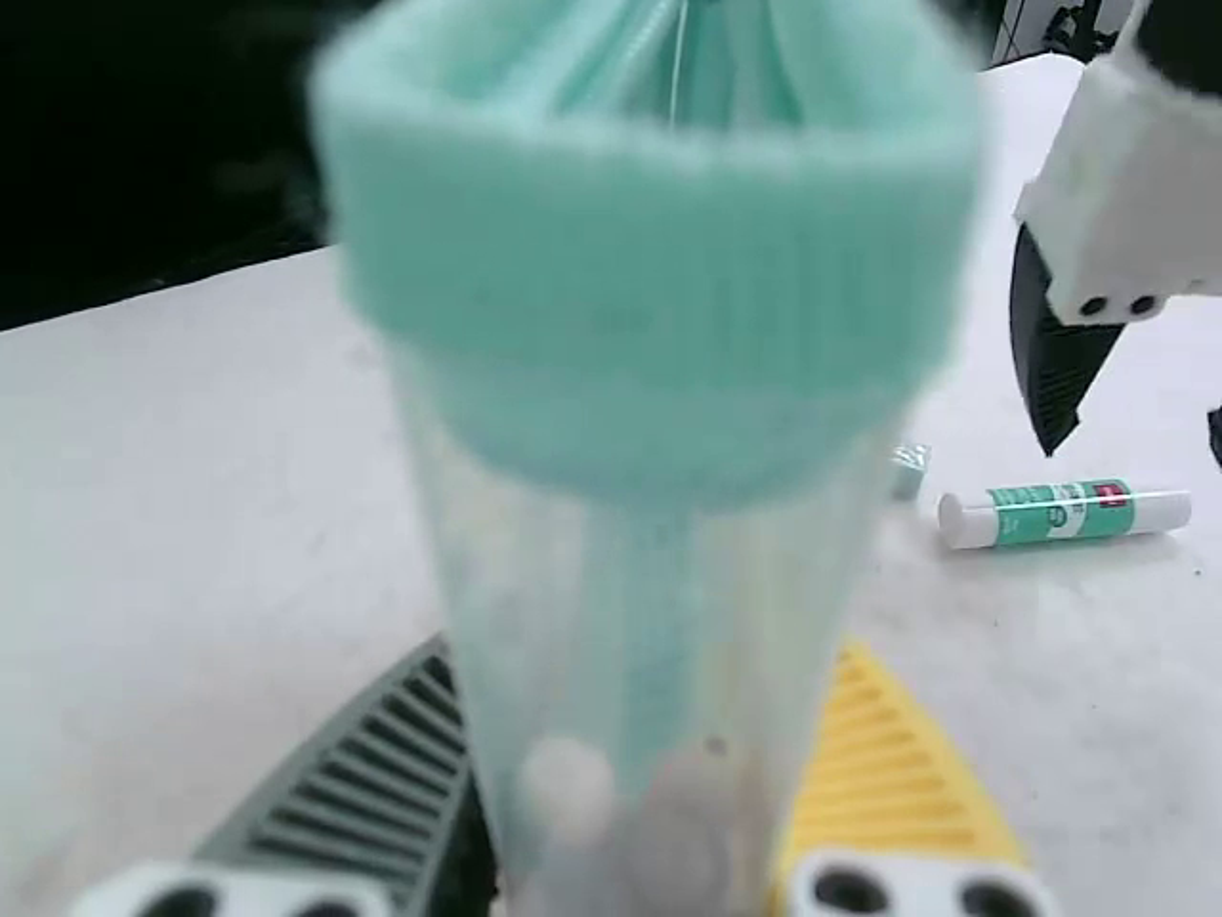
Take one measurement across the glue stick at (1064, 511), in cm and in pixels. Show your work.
True size ≈ 1.8 cm
Edges: (1062, 484), (1067, 539)
Size in pixels = √((1067 - 1062)² + (539 - 484)²) = 55 px
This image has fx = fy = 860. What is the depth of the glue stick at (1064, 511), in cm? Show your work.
Distance from the camera = focal length · true size / size in pixels = 860 · 1.8 / 55 = 28.1 cm
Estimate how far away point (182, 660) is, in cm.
28.4
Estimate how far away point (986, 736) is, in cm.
23.9
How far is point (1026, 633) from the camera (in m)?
0.263
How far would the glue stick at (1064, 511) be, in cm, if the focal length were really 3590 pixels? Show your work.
Distance from the camera = focal length · true size / size in pixels = 3590 · 1.8 / 55 = 117.5 cm
